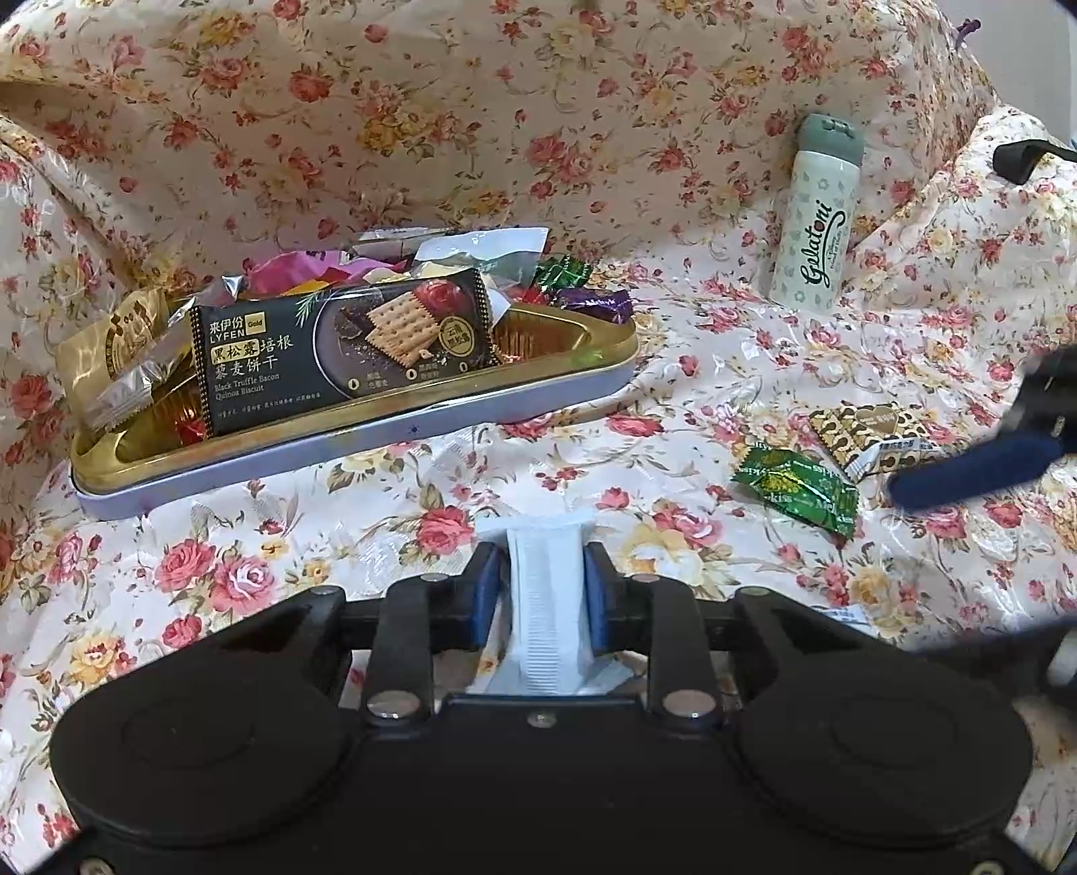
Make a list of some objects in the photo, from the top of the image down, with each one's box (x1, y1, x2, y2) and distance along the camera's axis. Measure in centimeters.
- pink snack packet: [245, 250, 392, 300], 25.6 cm
- green candy wrapper: [532, 255, 593, 294], 29.1 cm
- black biscuit packet: [190, 269, 500, 437], 18.3 cm
- purple candy wrapper: [552, 288, 633, 324], 26.4 cm
- gold metal tray: [71, 305, 638, 494], 24.4 cm
- gold snack packet: [809, 403, 938, 483], 21.0 cm
- green candy wrapper: [733, 447, 858, 537], 18.9 cm

